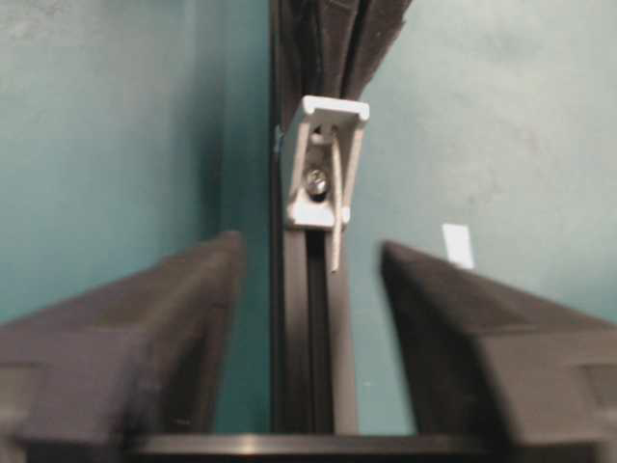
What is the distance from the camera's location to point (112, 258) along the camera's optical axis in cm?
20.0

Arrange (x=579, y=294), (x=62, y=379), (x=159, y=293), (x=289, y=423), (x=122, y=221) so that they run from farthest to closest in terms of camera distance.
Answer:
(x=579, y=294) → (x=122, y=221) → (x=289, y=423) → (x=159, y=293) → (x=62, y=379)

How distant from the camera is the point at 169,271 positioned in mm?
135

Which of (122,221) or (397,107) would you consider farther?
(397,107)

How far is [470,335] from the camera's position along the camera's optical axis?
95mm

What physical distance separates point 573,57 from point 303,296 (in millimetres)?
216

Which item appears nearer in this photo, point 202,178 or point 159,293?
point 159,293

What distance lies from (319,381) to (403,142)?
12.2cm

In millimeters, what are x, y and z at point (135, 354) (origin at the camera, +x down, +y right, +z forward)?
(20, -26, 96)

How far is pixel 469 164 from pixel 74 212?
157mm

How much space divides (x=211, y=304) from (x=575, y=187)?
19.2 cm

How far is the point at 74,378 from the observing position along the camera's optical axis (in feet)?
0.297

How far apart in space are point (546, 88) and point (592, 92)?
1.05 inches

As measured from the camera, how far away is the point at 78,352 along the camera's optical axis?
9.3 centimetres

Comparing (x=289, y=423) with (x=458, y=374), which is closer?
(x=458, y=374)

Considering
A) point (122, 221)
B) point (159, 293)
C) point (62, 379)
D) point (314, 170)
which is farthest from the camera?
point (122, 221)

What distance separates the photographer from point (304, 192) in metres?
0.183

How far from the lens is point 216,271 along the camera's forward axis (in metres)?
0.147

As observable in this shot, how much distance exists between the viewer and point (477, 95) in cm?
27.6

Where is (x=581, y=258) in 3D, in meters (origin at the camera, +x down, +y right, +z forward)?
(0.013, 0.117, 0.252)

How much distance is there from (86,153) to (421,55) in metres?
0.154

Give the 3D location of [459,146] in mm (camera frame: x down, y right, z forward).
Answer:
(-35, 68, 261)

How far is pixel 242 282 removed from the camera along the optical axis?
20.3 cm
